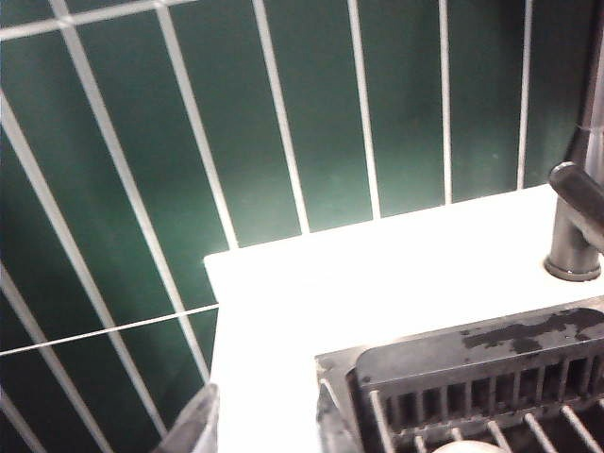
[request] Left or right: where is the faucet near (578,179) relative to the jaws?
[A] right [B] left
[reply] A
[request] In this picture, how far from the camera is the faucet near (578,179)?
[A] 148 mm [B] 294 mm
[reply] B
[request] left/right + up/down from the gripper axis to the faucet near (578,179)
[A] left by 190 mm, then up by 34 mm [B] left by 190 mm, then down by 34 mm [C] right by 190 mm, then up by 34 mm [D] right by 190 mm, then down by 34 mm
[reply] D
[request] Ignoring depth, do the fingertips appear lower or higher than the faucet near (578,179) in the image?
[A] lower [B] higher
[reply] A
